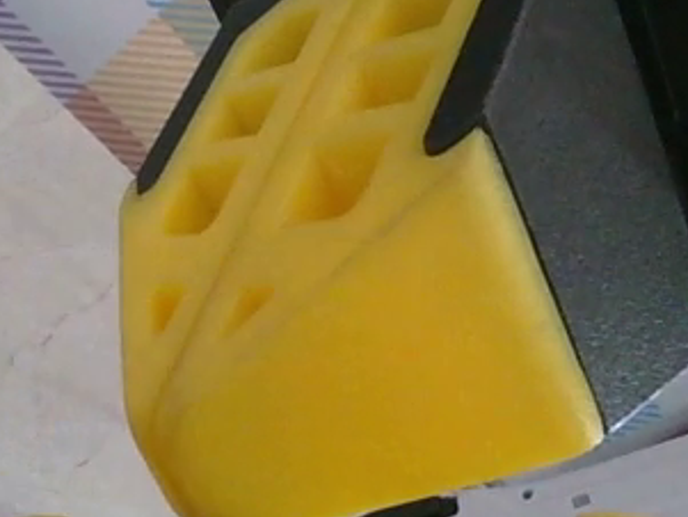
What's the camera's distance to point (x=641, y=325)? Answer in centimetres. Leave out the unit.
9.3

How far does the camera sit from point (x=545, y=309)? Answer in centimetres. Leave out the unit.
7.9

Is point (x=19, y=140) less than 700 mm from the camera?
Yes.

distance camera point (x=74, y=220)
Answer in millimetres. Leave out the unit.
581

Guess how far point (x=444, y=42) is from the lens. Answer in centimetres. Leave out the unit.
8.6

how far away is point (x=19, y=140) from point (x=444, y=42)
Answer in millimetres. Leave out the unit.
547

